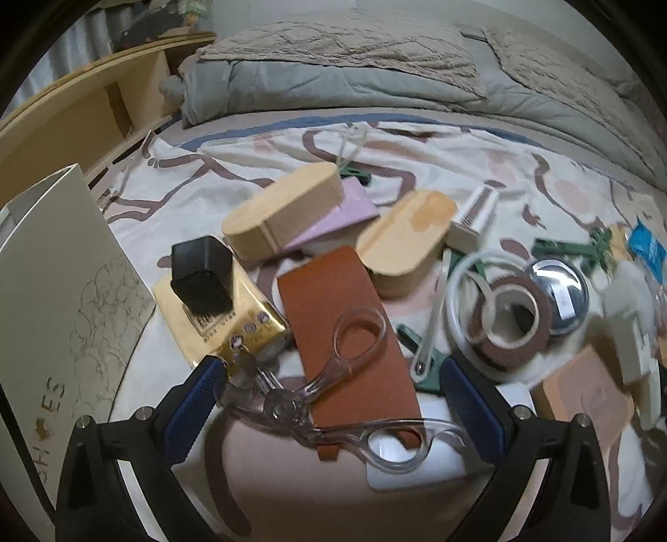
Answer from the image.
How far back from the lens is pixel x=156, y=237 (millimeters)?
199 millimeters
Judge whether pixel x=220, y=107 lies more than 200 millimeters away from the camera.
Yes
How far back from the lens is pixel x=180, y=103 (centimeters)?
50.0 centimeters
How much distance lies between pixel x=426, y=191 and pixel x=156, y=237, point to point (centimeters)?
23.7 centimeters
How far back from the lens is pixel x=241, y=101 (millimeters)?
448 millimeters
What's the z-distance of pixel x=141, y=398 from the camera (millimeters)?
108 millimeters
